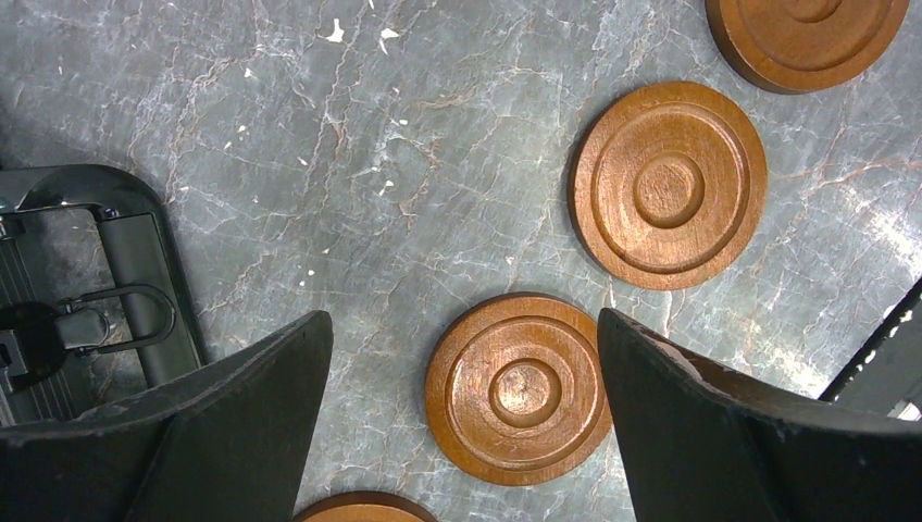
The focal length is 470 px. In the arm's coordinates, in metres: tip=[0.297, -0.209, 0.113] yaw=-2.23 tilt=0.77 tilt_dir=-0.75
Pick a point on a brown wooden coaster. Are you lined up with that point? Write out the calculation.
Brown wooden coaster: pixel (516, 405)
Going straight down, the gripper lands at: (447, 275)
Gap right in the image ≈ 0.037 m
Gap up in the image ≈ -0.072 m
Image right, in the arm's axes = (cos(yaw), sin(yaw)) = (cos(-2.23), sin(-2.23)) = (-0.612, -0.790)
Image up, in the arm's axes = (-sin(yaw), cos(yaw)) = (0.790, -0.612)
Move = gap right * image right + gap up * image up = 0.037 * (-0.612, -0.790) + (-0.072) * (0.790, -0.612) = (-0.080, 0.015) m
Goal = tip + move = (0.297, -0.209) + (-0.080, 0.015) = (0.217, -0.194) m
Distance to move = sqrt((-0.080)^2 + 0.015^2) = 0.081 m
Lined up (within 0.02 m)? 0.081 >= 0.02, so no
